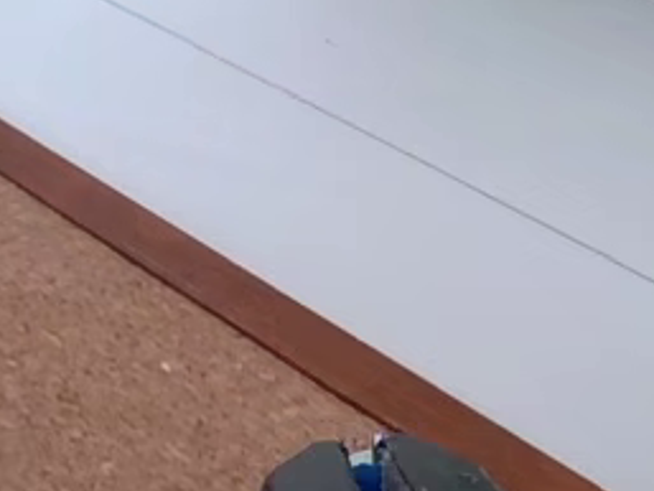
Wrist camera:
The estimated depth of the surface at 29,278 from the camera is 25.0 centimeters.
The camera sees the surface at 227,352 at a depth of 23.7 centimeters.
Of the surface at 332,408 and the surface at 199,13, the lower depth value goes to the surface at 332,408.
